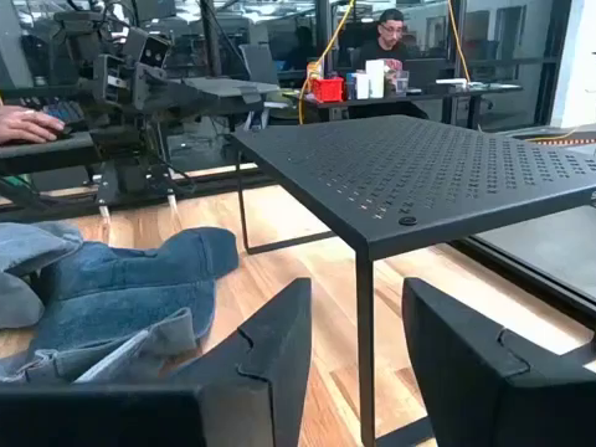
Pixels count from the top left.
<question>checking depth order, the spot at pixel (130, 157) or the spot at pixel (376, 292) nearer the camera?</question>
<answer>I'd say the spot at pixel (376, 292).</answer>
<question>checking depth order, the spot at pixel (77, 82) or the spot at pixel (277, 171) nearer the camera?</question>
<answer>I'd say the spot at pixel (277, 171).</answer>
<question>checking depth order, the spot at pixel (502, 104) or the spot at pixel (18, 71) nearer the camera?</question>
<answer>I'd say the spot at pixel (18, 71).</answer>
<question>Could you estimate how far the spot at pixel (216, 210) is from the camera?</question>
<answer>That's 658mm.</answer>
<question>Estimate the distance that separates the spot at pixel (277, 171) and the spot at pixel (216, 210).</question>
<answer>Estimated: 369mm.</answer>
